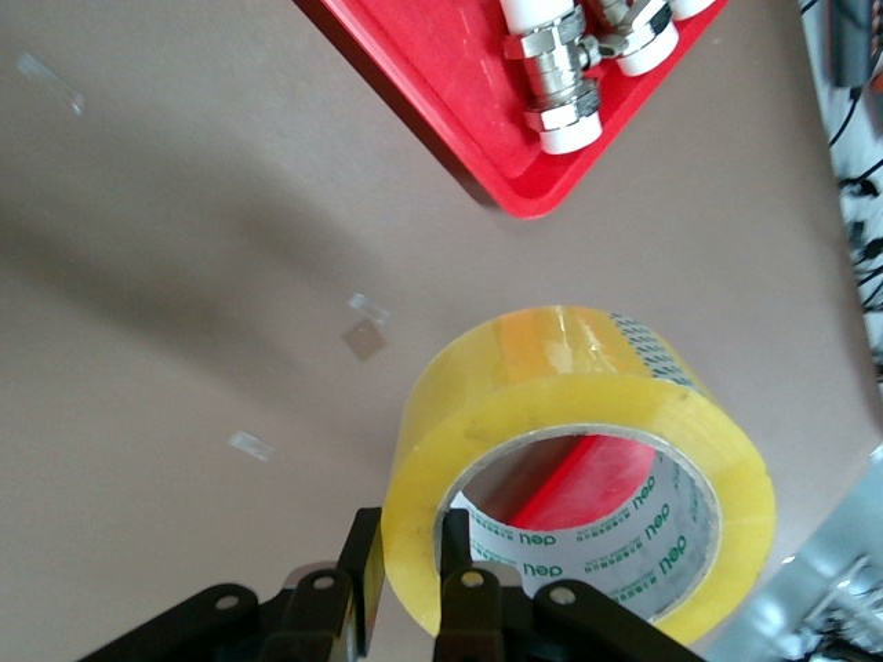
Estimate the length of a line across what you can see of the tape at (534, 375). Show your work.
Physical size ~ 9.7 cm
Edge pixels: (393, 465), (769, 480)
Size in the image = sqrt((769 - 393)**2 + (480 - 465)**2) = 376 px
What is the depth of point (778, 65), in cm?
47.7
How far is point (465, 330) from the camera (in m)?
0.44
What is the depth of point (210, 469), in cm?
38.3
